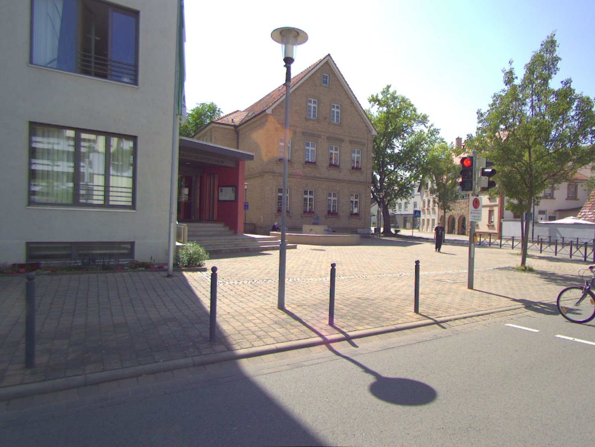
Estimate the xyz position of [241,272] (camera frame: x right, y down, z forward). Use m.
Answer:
(-1.44, 1.19, 9.47)

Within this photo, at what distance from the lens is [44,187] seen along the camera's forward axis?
379 inches

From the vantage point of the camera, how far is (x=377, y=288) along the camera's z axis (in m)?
8.17

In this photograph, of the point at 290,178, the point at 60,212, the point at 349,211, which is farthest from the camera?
the point at 349,211

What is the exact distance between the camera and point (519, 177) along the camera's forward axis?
12805 millimetres

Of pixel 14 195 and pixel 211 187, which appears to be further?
pixel 211 187

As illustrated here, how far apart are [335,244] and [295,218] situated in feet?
40.5

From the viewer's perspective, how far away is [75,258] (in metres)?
9.77

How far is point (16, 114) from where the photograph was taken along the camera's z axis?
29.3 feet

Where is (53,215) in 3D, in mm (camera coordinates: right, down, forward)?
(-6030, -195, 9337)

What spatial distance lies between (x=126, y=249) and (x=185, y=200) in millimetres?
9965

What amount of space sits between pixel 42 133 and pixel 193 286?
5.93 meters

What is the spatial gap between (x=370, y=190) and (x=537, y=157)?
30475 mm

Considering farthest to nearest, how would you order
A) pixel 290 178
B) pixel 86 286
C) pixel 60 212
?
pixel 290 178 → pixel 60 212 → pixel 86 286

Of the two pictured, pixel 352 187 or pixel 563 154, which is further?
pixel 352 187

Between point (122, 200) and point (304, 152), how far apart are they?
2297 cm

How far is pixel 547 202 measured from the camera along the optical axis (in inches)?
1682

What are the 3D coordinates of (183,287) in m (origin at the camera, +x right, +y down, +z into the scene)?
(-2.30, 1.23, 7.48)

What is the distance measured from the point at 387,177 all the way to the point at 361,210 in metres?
7.69

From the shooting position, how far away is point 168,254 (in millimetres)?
10461

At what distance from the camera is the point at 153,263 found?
9.73 m

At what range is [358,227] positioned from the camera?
34861 mm

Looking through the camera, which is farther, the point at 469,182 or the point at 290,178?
the point at 290,178
